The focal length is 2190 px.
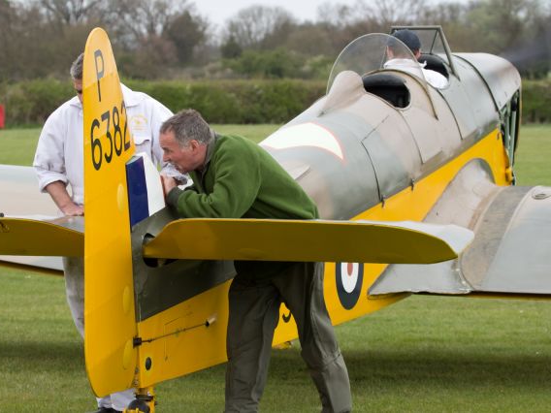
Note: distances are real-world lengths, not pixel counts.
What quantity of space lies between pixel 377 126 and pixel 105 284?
6008 millimetres

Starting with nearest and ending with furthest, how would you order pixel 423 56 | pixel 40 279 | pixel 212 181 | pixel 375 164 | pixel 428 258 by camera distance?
pixel 428 258
pixel 212 181
pixel 375 164
pixel 423 56
pixel 40 279

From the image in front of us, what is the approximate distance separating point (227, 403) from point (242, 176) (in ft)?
4.00

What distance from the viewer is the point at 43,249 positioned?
33.5ft

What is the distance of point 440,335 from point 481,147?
160cm

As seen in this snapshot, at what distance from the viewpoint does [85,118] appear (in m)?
9.17

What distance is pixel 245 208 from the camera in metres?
10.2

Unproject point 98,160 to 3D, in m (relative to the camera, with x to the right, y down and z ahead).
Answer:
(-0.75, -0.19, 9.22)

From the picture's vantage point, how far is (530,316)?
19835 millimetres

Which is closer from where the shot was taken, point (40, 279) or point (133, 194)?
point (133, 194)

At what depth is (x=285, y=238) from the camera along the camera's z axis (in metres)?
9.15

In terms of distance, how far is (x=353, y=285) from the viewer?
1320cm

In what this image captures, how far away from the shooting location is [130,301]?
9613 millimetres

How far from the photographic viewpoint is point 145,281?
984cm

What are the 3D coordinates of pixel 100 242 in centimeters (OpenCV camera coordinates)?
(-73, 15, 910)

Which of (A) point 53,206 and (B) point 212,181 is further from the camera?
(A) point 53,206

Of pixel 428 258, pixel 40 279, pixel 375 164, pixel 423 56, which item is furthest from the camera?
pixel 40 279

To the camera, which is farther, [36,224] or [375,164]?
[375,164]

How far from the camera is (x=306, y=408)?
12951mm

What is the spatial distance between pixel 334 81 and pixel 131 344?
6.89m

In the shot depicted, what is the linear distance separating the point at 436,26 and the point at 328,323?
908cm

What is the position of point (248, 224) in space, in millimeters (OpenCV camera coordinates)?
(-110, 74, 9027)

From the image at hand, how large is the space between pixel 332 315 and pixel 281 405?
69 centimetres
